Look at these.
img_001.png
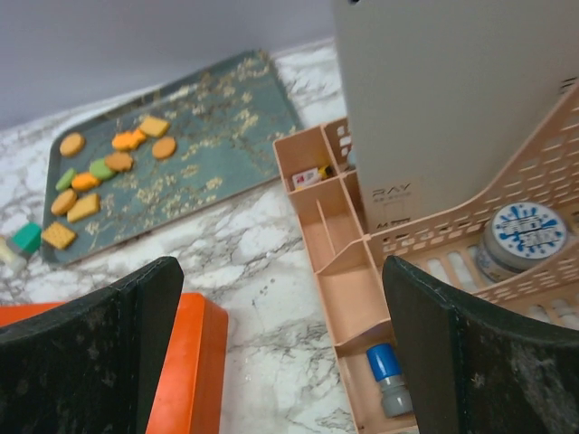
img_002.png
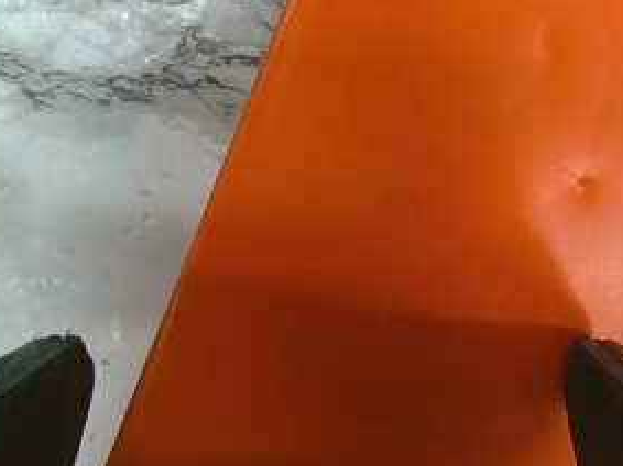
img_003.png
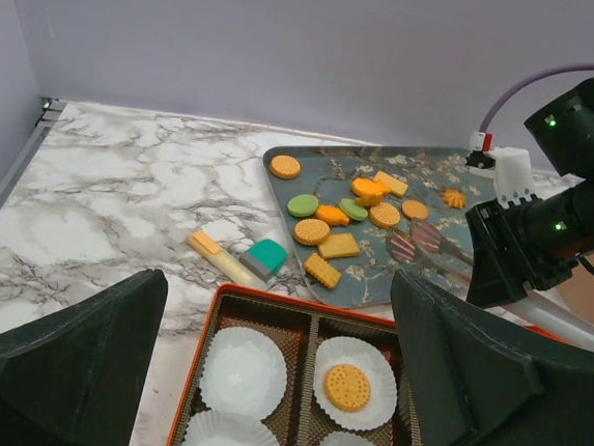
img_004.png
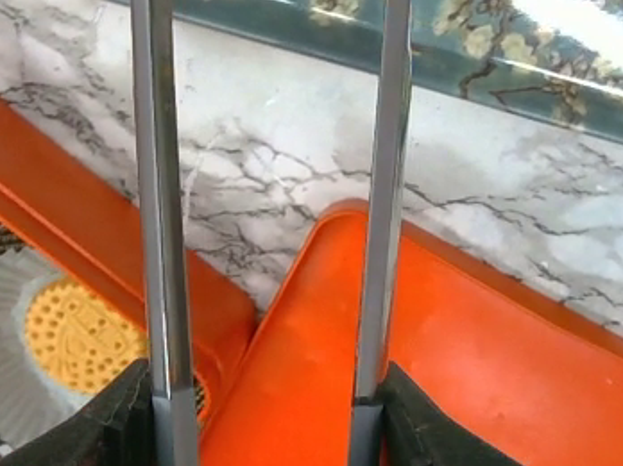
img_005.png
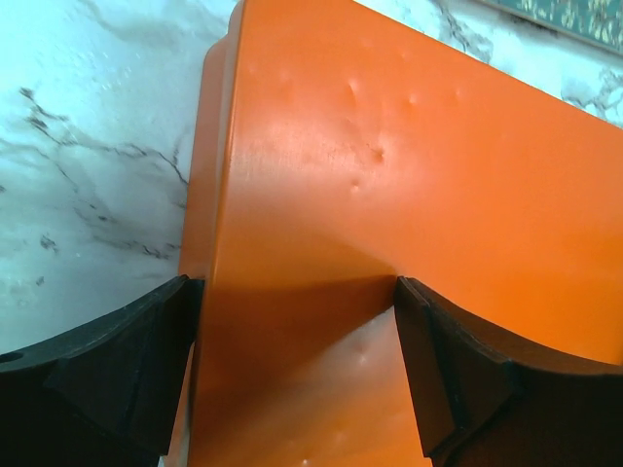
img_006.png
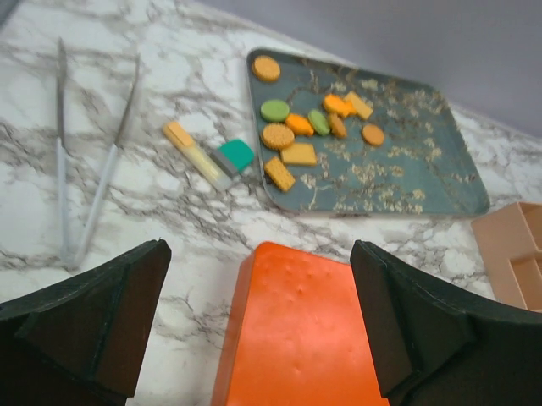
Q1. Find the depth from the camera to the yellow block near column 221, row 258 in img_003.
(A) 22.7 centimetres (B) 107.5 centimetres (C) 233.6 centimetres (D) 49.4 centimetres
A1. (D)

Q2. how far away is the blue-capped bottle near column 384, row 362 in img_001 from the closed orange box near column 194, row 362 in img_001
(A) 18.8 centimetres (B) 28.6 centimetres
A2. (A)

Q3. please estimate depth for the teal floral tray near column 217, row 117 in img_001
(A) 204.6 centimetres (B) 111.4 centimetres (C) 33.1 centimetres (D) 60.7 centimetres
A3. (D)

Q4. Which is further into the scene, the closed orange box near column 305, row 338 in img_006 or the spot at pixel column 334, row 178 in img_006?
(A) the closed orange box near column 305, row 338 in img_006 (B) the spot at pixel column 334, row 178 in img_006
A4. (B)

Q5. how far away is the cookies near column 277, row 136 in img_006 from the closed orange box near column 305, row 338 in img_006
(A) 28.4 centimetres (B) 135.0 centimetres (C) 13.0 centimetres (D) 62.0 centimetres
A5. (A)

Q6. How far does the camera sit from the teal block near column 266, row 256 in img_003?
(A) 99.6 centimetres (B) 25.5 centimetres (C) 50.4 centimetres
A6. (C)

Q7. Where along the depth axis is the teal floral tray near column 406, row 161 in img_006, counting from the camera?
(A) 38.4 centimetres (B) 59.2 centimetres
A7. (B)

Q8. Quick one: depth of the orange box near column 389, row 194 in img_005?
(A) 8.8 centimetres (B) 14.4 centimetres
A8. (B)

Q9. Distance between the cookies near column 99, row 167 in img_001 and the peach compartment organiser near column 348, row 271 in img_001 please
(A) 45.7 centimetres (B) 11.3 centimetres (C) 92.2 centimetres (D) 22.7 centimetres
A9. (A)

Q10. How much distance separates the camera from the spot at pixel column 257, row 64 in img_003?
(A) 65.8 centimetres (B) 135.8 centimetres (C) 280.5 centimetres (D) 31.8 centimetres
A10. (A)

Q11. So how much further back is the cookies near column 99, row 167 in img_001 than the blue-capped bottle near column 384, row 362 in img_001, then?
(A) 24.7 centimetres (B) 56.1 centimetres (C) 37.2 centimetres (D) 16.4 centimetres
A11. (A)

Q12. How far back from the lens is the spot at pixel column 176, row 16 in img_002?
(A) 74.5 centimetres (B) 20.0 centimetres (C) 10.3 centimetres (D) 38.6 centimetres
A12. (B)

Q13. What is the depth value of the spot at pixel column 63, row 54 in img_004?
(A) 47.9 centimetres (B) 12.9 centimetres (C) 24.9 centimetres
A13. (C)

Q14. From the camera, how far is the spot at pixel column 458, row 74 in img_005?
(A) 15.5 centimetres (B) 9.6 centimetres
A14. (A)

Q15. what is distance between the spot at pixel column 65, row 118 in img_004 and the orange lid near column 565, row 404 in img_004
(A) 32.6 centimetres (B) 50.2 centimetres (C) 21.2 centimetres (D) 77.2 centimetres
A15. (C)

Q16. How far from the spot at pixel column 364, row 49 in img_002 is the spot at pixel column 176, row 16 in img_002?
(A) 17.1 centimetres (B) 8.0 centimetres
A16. (B)

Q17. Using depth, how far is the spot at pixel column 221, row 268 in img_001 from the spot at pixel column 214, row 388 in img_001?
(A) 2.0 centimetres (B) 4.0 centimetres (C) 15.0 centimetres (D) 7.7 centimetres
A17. (C)

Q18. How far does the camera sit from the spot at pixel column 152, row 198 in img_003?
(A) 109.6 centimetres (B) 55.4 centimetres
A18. (B)

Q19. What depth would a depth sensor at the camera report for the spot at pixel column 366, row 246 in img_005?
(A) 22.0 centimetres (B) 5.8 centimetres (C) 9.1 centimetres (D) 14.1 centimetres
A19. (D)

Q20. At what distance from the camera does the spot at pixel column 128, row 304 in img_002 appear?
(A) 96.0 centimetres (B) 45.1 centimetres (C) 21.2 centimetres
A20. (C)

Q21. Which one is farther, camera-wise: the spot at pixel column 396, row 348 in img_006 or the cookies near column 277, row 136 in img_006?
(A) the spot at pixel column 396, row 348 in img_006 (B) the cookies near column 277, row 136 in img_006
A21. (B)

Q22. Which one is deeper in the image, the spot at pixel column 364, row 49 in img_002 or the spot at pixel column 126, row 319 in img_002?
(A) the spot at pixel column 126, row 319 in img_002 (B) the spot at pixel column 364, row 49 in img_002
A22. (A)

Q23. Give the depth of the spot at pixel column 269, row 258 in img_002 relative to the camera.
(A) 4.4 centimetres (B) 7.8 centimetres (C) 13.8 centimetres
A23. (C)

